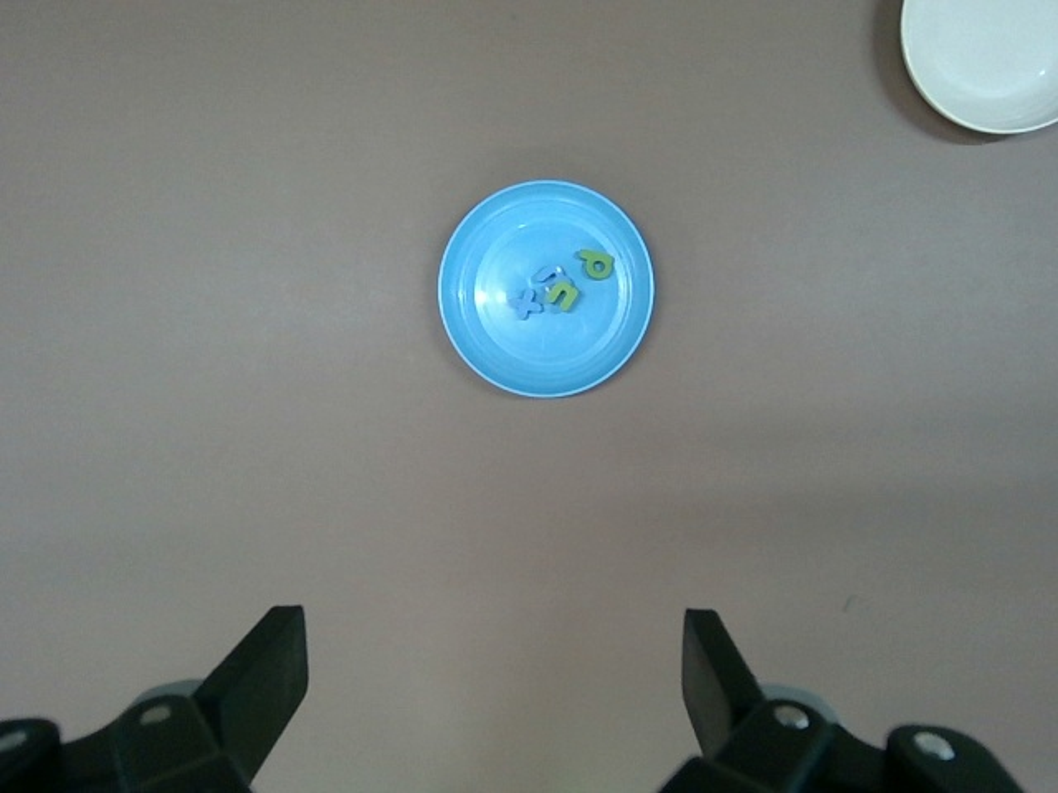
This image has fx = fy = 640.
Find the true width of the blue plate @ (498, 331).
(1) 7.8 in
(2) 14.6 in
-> 1
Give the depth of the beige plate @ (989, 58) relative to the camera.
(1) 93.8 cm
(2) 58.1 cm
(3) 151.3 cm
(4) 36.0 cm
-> 2
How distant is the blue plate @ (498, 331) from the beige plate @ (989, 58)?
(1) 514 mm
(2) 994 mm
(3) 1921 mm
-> 1
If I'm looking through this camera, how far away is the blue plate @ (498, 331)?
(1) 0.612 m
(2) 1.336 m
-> 1
